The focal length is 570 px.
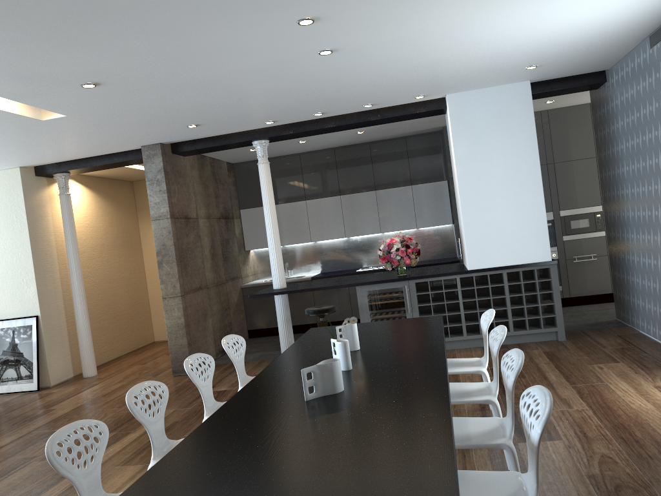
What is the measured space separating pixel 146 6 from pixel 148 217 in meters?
7.63

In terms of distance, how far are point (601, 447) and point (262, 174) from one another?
204 inches

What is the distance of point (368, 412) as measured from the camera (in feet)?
8.60

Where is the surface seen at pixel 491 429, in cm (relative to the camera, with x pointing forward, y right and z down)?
(302, 85, 96)

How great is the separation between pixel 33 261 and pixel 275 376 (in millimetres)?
5588

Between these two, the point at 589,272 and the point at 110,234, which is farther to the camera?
the point at 110,234

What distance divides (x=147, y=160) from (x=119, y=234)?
9.81 feet

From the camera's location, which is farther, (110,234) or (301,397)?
(110,234)

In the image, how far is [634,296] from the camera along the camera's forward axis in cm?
656

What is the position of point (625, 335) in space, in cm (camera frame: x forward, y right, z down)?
(646, 333, 99)

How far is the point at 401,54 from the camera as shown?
16.0 ft

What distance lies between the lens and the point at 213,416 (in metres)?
2.88

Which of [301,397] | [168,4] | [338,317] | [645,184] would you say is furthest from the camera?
[338,317]

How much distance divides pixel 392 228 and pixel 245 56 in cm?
550

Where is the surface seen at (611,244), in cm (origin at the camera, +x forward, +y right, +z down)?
(720, 353, -4)

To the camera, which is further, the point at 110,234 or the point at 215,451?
the point at 110,234

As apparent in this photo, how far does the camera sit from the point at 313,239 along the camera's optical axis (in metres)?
9.74

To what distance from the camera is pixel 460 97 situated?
6.62 meters

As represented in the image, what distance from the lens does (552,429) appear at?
403 centimetres

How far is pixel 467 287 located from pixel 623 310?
6.65 ft

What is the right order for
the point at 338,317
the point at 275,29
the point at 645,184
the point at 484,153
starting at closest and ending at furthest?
the point at 275,29
the point at 645,184
the point at 484,153
the point at 338,317

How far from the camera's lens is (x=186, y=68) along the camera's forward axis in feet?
14.7

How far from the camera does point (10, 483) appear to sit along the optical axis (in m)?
4.35
